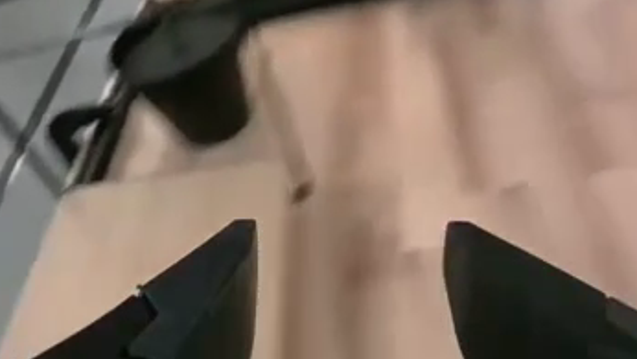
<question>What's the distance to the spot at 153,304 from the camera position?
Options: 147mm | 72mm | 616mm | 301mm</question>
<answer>72mm</answer>
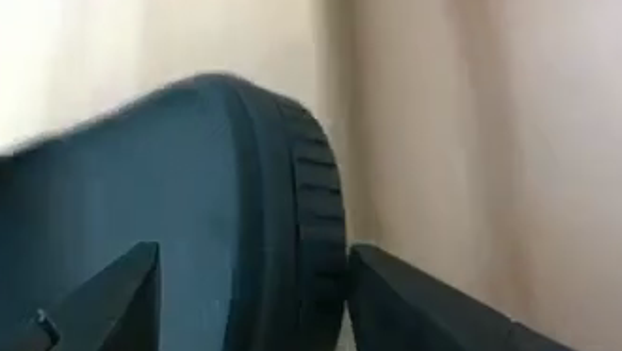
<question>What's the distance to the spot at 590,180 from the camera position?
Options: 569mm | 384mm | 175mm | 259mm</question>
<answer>175mm</answer>
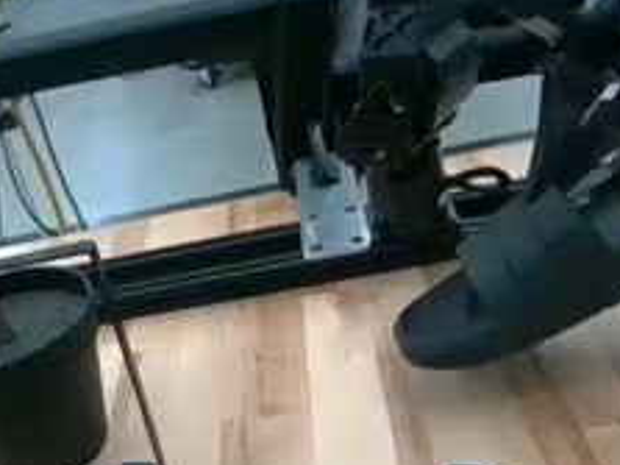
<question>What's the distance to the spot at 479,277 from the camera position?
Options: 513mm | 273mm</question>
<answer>513mm</answer>
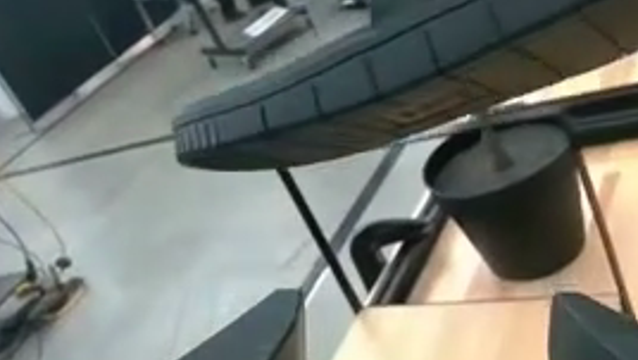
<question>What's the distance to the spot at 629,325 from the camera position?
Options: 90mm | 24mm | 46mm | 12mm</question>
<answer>90mm</answer>
